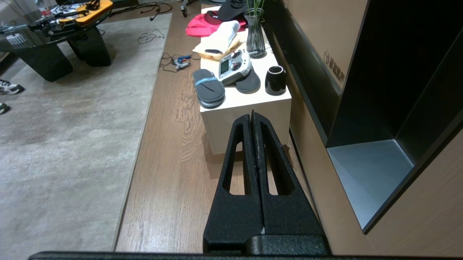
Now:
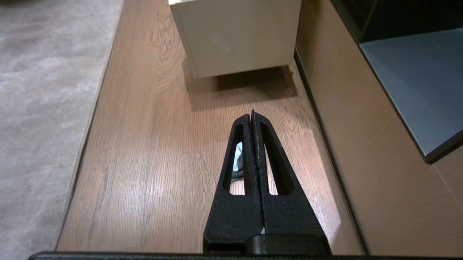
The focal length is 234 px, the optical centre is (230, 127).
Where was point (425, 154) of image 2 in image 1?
[362, 227]
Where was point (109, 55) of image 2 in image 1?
[144, 128]
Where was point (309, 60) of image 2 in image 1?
[300, 142]
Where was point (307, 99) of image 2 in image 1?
[300, 170]
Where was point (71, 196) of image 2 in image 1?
[114, 248]
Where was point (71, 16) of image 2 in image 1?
[114, 94]
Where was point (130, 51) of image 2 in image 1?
[160, 125]
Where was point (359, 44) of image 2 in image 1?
[327, 149]
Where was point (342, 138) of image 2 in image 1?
[323, 206]
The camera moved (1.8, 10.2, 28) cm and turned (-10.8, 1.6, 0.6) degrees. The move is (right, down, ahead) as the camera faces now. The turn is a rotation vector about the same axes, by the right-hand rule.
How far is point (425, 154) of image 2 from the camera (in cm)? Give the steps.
In image 1: (362, 227)
Lens distortion: too large to triangulate
Depth by eye ≈ 35.3 cm
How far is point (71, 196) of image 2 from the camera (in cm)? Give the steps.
In image 1: (114, 248)
Lens distortion: small
Corrected for the turn = (114, 248) rotated by (10.8, -1.6, -0.6) degrees = (116, 199)
Shift in x = 116 − 71 = 45 px
Pixels from centre = 116 − 230 = -114 px
Depth = (focal length × move right − pixels from centre × move ahead) ÷ shift = (234 × 1.8 − (-114) × 28) ÷ 45 = (421.2 − (-3192)) ÷ 45 = 3613.2 ÷ 45 = 80.3 cm
